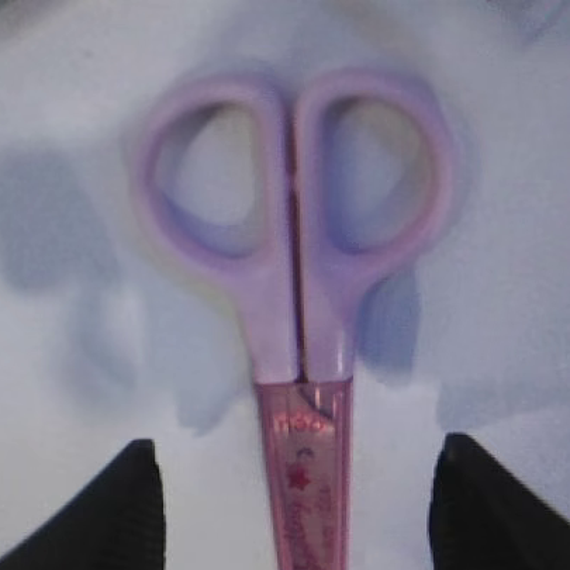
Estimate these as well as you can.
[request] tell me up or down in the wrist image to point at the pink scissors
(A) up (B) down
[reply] A
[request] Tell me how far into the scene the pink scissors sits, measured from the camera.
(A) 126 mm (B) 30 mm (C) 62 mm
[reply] A
